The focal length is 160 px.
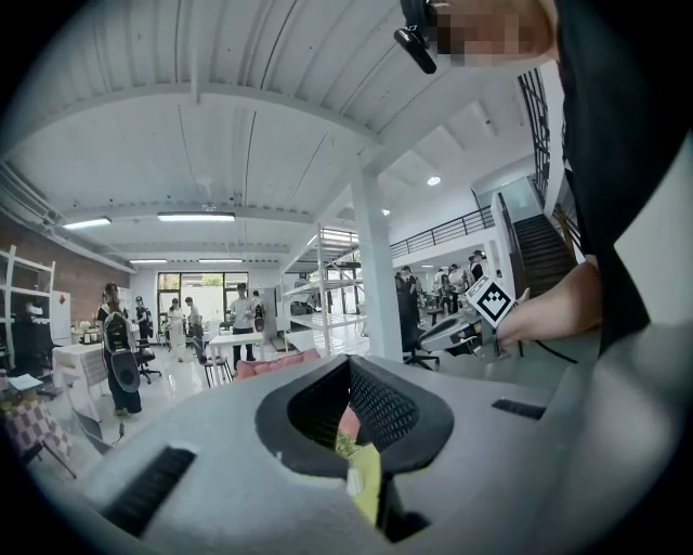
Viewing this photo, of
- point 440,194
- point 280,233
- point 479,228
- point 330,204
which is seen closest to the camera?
point 330,204

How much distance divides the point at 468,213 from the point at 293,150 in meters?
7.150

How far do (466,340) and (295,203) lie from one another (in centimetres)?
297.5

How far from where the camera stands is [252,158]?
1552 mm

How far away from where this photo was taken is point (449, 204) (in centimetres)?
627.6

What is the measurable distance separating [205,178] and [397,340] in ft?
8.911

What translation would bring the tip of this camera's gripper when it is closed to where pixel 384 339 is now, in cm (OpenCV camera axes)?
(35.1, 57.9, 135.4)

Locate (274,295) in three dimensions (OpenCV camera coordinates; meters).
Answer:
(-2.572, 0.791, 5.507)

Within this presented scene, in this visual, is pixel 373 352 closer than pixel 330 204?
Yes

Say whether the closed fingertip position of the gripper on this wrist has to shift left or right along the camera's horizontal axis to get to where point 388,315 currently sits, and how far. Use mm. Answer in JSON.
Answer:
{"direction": "right", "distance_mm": 389}

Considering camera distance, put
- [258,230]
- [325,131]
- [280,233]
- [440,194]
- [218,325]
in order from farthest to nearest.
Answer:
[440,194], [218,325], [280,233], [258,230], [325,131]

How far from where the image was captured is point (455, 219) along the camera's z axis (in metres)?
6.066

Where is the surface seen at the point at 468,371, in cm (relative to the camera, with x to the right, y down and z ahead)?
(137.7, 111.6, 144.1)

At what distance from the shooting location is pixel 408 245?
26.146ft

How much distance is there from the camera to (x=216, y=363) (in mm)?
1845

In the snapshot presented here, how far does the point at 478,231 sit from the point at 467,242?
620 mm

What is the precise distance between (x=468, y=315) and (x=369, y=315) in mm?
1383

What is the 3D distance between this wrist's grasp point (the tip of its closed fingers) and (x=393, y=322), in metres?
1.561

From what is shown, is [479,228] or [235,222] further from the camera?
[479,228]

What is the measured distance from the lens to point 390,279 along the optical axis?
5.274 ft

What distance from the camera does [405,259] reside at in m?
7.988

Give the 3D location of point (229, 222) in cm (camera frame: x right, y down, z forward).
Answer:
(-240.9, -103.1, 284.8)

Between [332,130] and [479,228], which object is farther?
[479,228]

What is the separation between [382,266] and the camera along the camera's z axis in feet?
5.212

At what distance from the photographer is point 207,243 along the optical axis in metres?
3.514

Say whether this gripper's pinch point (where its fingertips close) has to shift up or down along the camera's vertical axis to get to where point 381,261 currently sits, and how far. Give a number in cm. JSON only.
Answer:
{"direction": "up", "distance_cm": 16.6}

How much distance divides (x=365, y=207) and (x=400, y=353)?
61.33 inches
